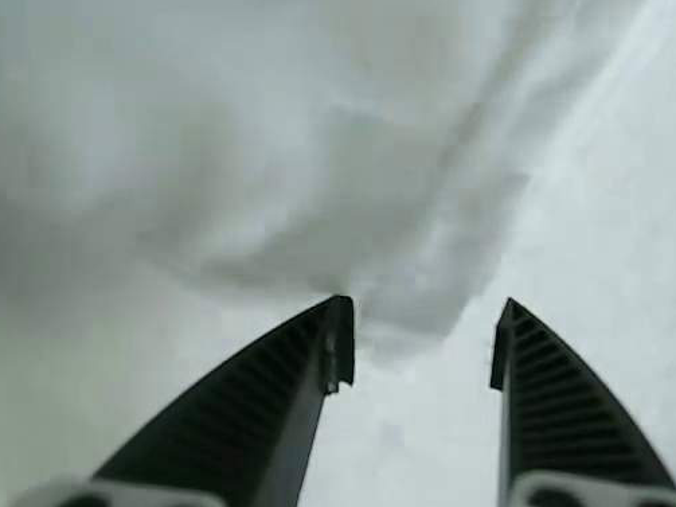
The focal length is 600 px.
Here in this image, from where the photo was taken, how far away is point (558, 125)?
14.4 centimetres

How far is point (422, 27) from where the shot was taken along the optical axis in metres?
0.137

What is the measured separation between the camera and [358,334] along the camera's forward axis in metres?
0.174

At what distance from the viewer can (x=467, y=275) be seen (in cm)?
16.3

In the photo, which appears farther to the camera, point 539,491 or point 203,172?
point 203,172

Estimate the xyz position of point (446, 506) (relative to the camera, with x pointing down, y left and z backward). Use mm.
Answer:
(82, -35, -198)

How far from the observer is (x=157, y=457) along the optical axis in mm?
89

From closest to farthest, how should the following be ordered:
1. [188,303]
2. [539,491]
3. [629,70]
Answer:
[539,491] → [629,70] → [188,303]

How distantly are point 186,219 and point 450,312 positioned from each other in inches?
2.99

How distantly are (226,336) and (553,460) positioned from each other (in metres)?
0.112

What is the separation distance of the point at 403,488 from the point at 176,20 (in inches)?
5.96

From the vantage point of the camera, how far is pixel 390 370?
0.178m

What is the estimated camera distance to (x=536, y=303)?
16.6 centimetres

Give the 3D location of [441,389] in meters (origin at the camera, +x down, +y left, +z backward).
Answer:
(0.040, -0.031, -0.180)

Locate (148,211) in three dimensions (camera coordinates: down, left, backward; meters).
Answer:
(-0.011, 0.049, -0.162)

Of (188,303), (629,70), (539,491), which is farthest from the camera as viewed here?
(188,303)

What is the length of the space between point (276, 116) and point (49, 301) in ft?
0.277

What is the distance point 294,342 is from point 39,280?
93 millimetres

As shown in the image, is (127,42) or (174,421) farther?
(127,42)

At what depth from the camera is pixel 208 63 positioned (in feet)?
0.471

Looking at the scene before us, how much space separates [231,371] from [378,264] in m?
0.066

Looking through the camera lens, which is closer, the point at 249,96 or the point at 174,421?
the point at 174,421

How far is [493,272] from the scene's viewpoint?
162mm
